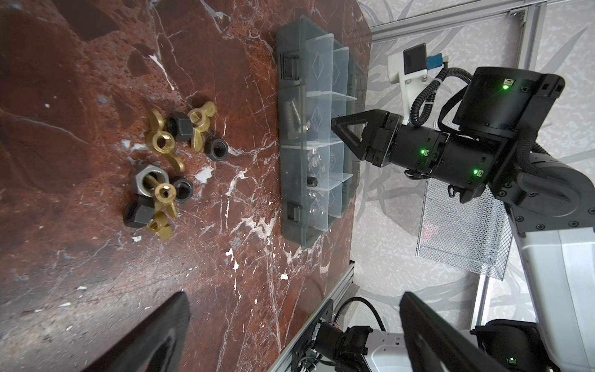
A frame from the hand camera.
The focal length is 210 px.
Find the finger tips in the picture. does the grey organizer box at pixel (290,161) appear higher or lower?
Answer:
higher
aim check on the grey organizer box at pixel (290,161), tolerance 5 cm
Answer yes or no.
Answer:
yes
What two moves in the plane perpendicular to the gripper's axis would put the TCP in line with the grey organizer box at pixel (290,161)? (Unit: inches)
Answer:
left: 0.3 in; down: 0.8 in
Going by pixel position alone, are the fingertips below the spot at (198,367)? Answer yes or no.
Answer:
no
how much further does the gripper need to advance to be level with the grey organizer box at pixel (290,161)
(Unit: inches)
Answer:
approx. 8.9 in
